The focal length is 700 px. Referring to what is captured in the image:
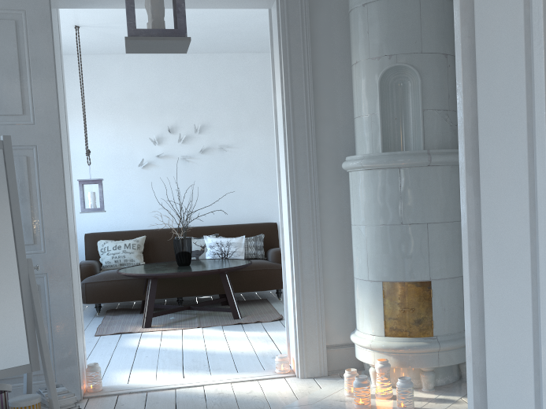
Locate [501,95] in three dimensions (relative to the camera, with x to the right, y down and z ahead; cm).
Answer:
(46, -22, 140)

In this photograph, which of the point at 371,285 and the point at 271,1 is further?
the point at 271,1

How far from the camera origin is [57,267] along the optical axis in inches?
159

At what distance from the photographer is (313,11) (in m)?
4.32

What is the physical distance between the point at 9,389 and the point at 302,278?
1749 mm

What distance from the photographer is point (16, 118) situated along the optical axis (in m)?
3.99

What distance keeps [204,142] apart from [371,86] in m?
4.49

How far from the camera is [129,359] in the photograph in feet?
16.8

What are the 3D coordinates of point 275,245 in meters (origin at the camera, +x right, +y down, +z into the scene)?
(0.03, 0.47, 8.04)

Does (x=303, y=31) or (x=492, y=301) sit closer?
(x=492, y=301)

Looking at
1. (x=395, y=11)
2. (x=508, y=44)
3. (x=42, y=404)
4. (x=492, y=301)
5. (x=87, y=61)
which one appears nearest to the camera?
(x=508, y=44)

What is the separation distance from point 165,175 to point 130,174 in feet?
1.26

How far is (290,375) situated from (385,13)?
2227mm

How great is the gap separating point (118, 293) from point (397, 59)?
4.31 metres

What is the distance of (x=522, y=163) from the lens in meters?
1.33

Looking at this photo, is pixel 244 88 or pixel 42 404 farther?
pixel 244 88

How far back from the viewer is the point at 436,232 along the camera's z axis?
3.78 meters

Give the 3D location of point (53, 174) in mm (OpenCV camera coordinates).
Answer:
(-1226, -166, 4034)

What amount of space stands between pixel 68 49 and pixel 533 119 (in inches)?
280

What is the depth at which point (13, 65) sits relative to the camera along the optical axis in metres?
3.98

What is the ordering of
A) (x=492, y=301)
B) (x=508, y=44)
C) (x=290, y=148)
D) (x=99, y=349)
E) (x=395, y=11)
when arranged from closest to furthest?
1. (x=508, y=44)
2. (x=492, y=301)
3. (x=395, y=11)
4. (x=290, y=148)
5. (x=99, y=349)

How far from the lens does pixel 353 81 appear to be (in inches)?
162

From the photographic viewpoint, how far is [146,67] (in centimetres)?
812
